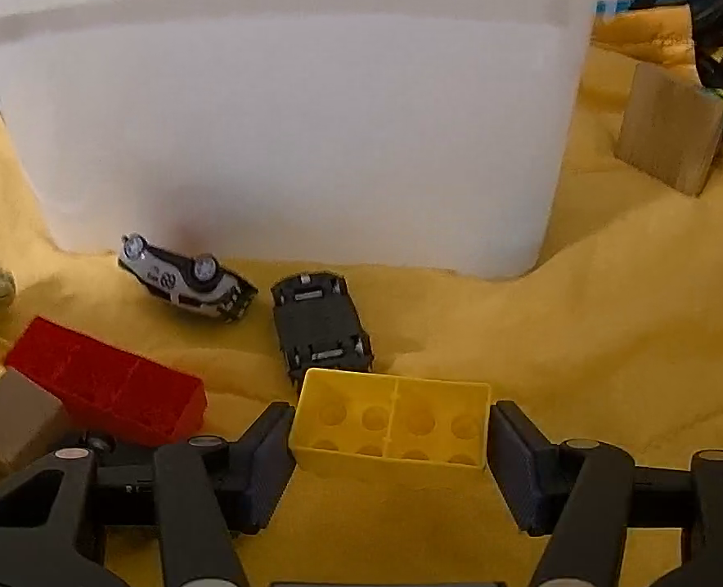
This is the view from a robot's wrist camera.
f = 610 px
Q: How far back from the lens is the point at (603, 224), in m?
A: Roughly 0.287 metres.
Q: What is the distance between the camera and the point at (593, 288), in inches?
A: Roughly 9.9 inches.
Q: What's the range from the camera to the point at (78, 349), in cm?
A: Roughly 20.0 centimetres.
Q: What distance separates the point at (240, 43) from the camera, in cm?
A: Roughly 19.5 centimetres.
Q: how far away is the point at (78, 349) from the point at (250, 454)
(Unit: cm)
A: Roughly 12.4 centimetres.
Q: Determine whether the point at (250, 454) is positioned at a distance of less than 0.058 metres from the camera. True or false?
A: False.
